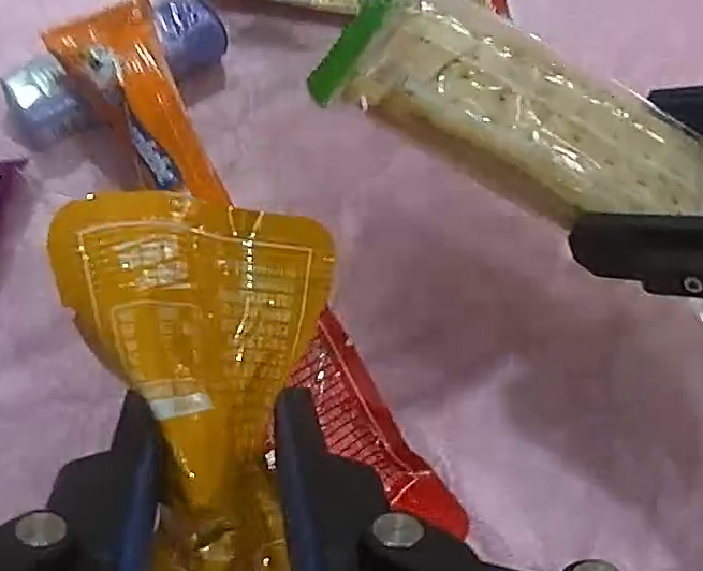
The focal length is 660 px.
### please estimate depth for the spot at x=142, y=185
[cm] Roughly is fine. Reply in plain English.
I'd say 19 cm.

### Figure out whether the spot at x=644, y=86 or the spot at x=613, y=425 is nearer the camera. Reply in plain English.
The spot at x=613, y=425.

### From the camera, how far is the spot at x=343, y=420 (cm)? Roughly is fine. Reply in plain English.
17 cm.

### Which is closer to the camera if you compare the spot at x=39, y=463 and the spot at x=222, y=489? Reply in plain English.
I'd say the spot at x=222, y=489.

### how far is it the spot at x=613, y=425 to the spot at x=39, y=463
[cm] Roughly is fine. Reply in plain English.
My estimate is 17 cm.

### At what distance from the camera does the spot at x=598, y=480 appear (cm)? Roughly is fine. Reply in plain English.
Its depth is about 18 cm.

